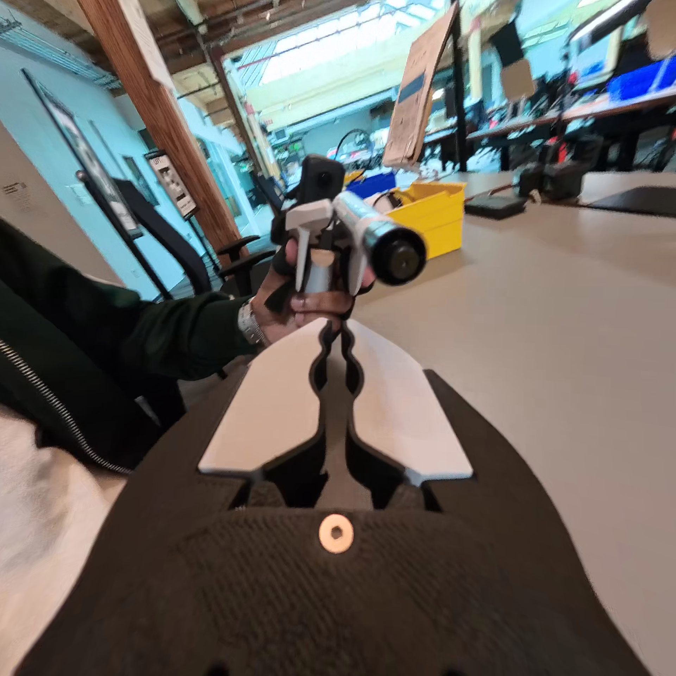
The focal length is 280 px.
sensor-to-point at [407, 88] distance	44 in.
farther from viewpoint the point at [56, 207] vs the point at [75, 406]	The point at [56, 207].
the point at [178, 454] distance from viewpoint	3 in.
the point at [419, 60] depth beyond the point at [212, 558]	40 in.
